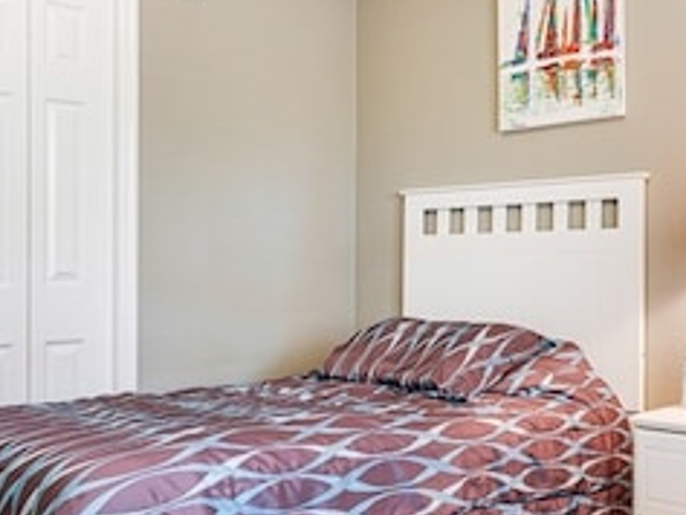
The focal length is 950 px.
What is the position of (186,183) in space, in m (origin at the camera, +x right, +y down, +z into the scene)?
(-0.56, -0.27, 3.57)

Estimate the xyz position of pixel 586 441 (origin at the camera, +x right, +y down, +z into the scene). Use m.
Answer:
(0.70, 0.53, 2.65)

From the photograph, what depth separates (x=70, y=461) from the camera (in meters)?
1.95

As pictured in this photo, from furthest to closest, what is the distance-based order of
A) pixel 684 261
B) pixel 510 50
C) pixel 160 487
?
pixel 510 50 > pixel 684 261 > pixel 160 487

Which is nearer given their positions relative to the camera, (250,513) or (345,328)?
(250,513)

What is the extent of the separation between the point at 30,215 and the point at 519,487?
1799 mm

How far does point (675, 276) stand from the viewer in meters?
2.95

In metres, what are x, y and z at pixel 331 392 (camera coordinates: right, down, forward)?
(-0.03, 0.42, 2.98)

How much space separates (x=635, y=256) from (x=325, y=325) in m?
1.43

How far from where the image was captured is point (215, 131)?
366 centimetres

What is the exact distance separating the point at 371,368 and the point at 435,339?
234 mm

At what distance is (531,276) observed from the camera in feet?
10.9

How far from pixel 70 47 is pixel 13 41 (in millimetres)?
192

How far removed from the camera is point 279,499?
2.03m

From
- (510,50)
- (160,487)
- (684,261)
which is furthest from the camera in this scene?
(510,50)

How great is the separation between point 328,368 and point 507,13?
145 cm

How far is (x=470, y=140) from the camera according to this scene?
3.61 m

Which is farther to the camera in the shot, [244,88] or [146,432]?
[244,88]

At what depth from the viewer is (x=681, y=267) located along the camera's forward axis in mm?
2933

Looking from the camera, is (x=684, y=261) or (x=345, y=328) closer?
(x=684, y=261)

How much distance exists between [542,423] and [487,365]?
1.14 ft

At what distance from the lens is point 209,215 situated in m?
3.64

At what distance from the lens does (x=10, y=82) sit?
124 inches
